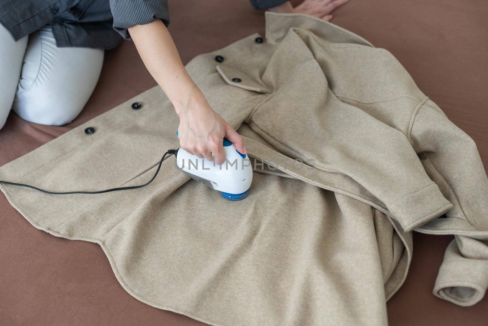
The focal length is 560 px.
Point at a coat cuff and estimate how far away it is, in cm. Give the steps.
Position in the image: (419, 207)
Opposite edges: (392, 216), (445, 198)
Apparent span = √((445 - 392)² + (216 - 198)²) = 56 px
Physical span ≈ 10.5 cm
Distance = focal length × physical span / apparent span = 560 × 10.5 / 56 = 105.0 cm
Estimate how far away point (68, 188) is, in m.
1.277
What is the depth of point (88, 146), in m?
1.360
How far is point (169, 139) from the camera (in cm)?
136.0
